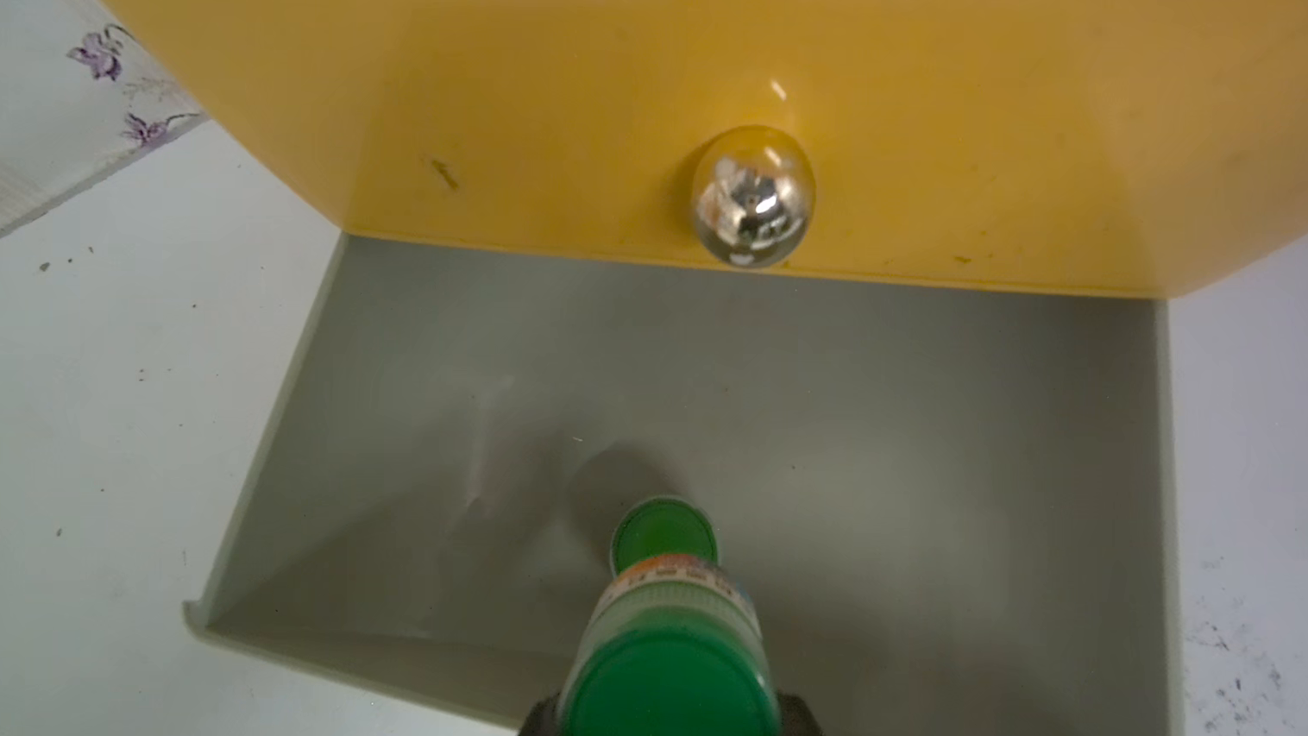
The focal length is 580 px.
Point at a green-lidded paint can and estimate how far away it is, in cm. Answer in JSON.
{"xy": [667, 698], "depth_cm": 8.3}
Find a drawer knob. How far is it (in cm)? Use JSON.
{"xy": [753, 177], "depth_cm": 9.8}
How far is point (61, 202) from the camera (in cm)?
28.9
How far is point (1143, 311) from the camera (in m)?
0.142
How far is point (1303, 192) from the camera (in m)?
0.100
